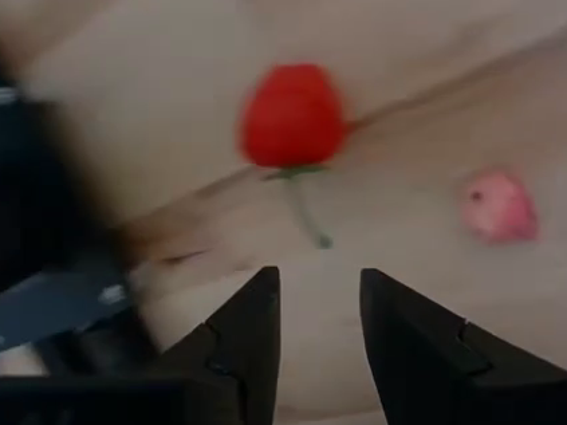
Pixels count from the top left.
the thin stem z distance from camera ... 199 millimeters
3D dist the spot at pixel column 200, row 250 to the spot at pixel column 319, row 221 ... 66 millimeters
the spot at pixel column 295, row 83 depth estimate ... 162 millimeters
